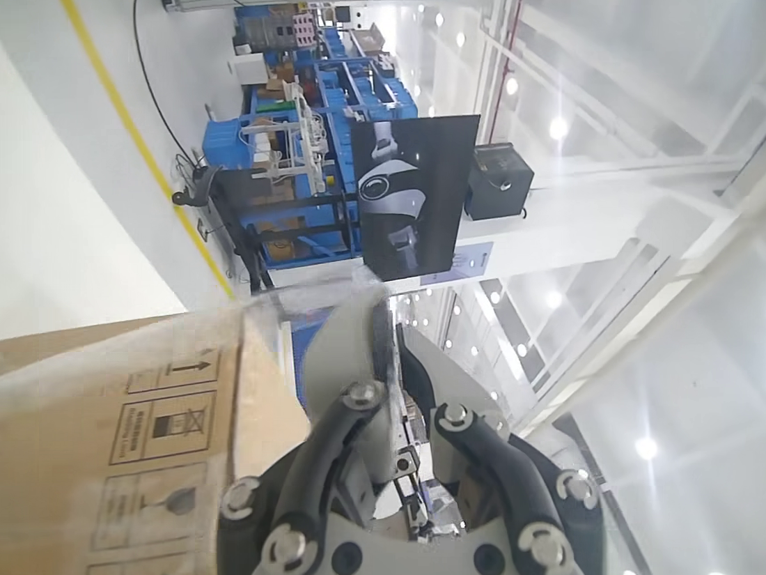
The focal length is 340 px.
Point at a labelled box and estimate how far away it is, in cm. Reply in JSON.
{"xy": [166, 426], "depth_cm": 16.5}
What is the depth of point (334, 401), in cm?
9.0
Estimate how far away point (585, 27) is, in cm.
377.8
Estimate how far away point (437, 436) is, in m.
0.084
